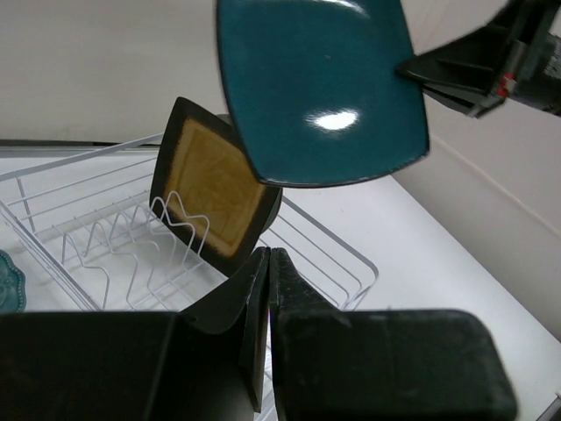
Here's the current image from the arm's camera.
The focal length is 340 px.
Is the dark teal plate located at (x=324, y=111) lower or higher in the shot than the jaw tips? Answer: higher
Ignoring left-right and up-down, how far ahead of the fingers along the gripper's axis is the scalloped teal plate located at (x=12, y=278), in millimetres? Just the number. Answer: 110
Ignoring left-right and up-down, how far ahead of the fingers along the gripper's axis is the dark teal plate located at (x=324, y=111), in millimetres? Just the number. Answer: 161
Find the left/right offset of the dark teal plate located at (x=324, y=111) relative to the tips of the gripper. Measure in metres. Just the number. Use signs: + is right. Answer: 0.041
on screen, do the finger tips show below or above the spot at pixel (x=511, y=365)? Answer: above
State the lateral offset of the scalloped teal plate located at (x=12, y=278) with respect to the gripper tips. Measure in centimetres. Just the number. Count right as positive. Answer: -30.7
